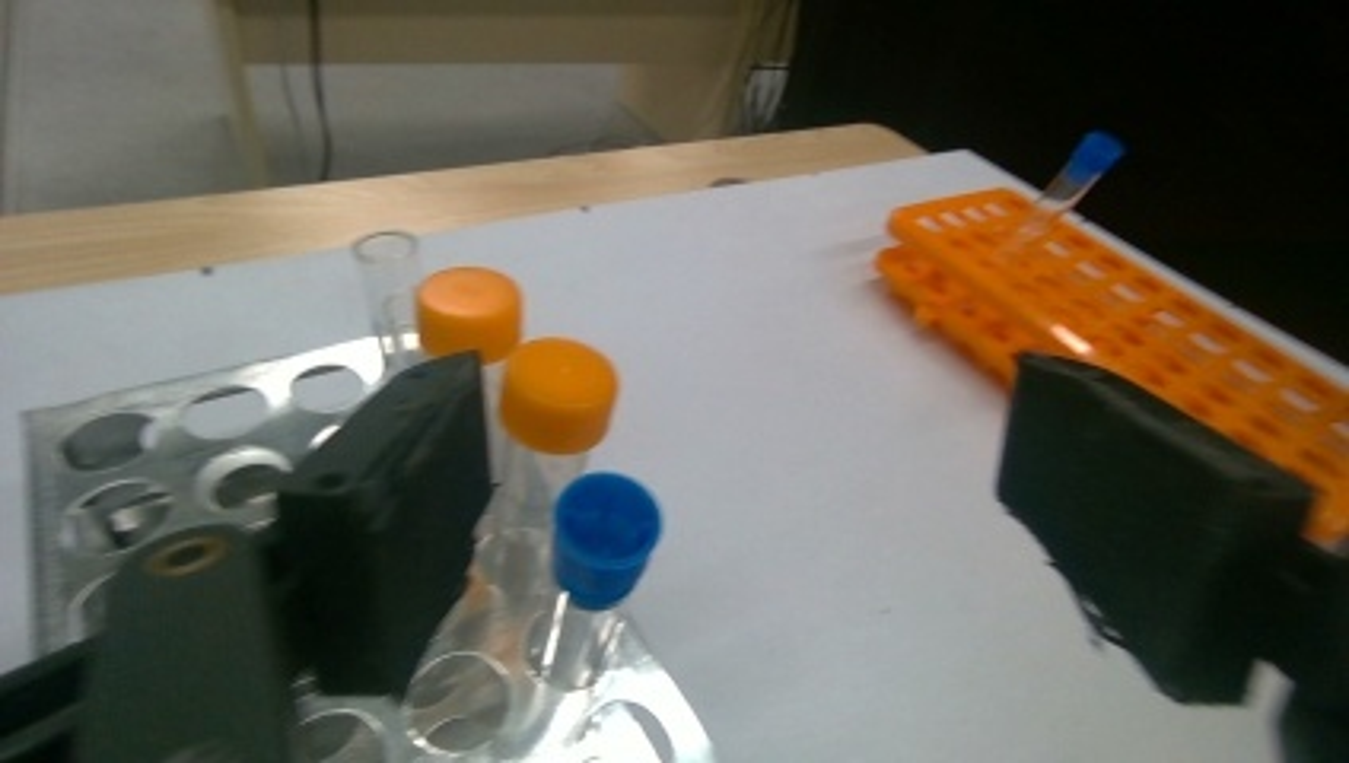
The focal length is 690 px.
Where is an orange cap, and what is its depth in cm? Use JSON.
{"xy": [558, 386], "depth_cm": 12.0}
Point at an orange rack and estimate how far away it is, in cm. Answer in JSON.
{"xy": [1051, 294], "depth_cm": 35.4}
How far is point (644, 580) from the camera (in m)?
0.24
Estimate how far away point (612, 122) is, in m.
2.16
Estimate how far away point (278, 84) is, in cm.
134.5
